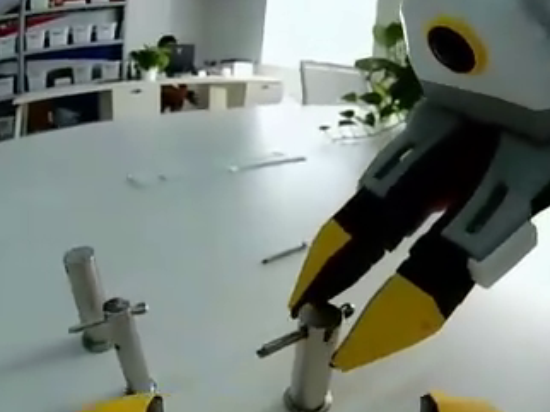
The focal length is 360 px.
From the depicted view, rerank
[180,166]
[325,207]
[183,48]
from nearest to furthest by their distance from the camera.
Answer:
[325,207] < [180,166] < [183,48]

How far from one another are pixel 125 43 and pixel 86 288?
5.440m

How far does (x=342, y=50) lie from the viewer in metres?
3.347

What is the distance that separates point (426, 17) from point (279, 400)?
196 mm

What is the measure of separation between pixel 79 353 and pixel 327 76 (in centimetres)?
180.3

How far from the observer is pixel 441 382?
0.187 metres

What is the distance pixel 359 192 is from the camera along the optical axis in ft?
0.575

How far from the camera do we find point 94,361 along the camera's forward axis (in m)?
0.187

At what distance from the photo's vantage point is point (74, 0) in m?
3.959

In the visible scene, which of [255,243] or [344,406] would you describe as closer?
[344,406]

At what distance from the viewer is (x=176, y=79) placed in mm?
3025

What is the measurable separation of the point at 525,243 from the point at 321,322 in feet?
0.301

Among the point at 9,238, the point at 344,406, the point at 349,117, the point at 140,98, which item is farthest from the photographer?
the point at 140,98

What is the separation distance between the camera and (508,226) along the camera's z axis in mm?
118

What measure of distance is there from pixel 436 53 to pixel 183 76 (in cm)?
363.8

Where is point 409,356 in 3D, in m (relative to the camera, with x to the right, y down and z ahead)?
(0.087, 0.096, 0.208)

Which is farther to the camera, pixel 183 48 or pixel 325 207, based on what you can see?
pixel 183 48

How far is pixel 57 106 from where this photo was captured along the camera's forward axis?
369.4 centimetres

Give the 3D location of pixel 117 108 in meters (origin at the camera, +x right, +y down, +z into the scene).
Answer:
(-1.231, -0.782, 2.581)

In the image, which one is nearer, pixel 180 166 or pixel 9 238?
pixel 9 238

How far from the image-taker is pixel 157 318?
231 millimetres

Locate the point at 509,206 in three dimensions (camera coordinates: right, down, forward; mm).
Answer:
(92, -2, 121)

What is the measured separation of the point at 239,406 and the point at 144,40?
563.0cm
